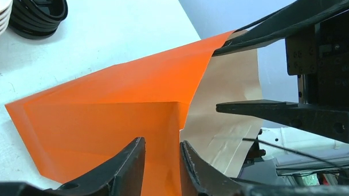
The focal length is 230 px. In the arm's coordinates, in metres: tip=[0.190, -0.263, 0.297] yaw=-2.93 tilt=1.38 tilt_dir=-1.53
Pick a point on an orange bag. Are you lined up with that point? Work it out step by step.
Orange bag: pixel (112, 121)
Spot straight below the gripper: (52, 186)
Error right in the picture ≈ -0.015 m, ignoring height (the point only appears right of the landing spot because of the viewpoint)
Error up in the picture ≈ 0.028 m
Picture right, in the arm's axes = (cos(yaw), sin(yaw)) = (cos(-2.93), sin(-2.93)) = (-0.978, -0.210)
Picture up, in the arm's axes = (-sin(yaw), cos(yaw)) = (0.210, -0.978)
Move = error right × picture right + error up × picture up = -0.015 × (-0.978, -0.210) + 0.028 × (0.210, -0.978) = (0.021, -0.024) m
Target = tip + move = (0.190, -0.263) + (0.021, -0.024) = (0.211, -0.287) m
Distance to move = √(0.021² + (-0.024)²) = 0.032 m
Lined up (within 0.02 m)? 0.032 ≥ 0.02, so no
